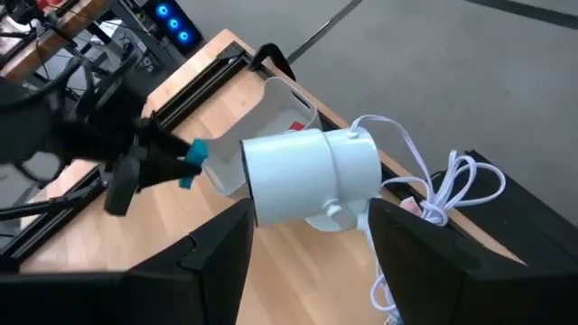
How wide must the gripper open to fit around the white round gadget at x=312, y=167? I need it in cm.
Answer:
Roughly 15.0cm.
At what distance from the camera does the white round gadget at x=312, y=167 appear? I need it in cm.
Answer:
31.2cm or so.
